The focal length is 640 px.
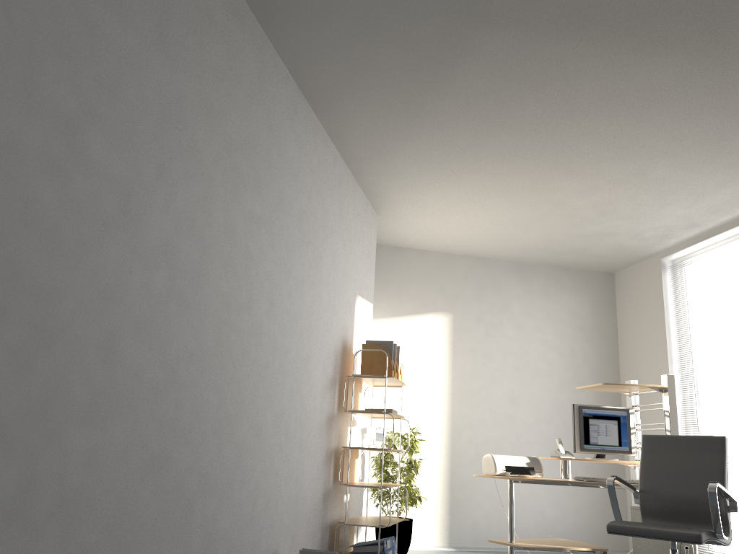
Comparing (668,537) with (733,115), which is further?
(733,115)

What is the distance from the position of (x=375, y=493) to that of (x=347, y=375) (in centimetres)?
133

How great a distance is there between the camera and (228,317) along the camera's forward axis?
9.77ft

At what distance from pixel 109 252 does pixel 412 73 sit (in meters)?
2.25

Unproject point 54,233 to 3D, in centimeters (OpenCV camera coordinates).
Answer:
(-93, -13, 189)

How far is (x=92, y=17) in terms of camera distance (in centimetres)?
208

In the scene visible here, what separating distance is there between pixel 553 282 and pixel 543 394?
4.14ft

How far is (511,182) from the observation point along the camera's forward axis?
16.8 feet

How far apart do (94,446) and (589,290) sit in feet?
20.3

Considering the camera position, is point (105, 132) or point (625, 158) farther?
point (625, 158)

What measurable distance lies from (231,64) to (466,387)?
446cm

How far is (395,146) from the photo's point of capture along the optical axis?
15.2ft

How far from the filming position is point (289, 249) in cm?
375

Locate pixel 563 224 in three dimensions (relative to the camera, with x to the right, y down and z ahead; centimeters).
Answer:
(180, -49, 595)

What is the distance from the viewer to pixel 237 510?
303cm

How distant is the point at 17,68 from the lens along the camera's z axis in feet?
5.80

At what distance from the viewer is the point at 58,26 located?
6.32 ft

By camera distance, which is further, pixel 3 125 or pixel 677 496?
pixel 677 496

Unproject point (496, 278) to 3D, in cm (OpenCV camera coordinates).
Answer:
(139, 2, 698)

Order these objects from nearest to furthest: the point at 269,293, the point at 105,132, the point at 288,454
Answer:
1. the point at 105,132
2. the point at 269,293
3. the point at 288,454

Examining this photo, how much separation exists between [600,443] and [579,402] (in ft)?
6.12

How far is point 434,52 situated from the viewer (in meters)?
3.54

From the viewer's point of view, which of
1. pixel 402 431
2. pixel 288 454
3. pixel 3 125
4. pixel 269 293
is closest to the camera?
pixel 3 125
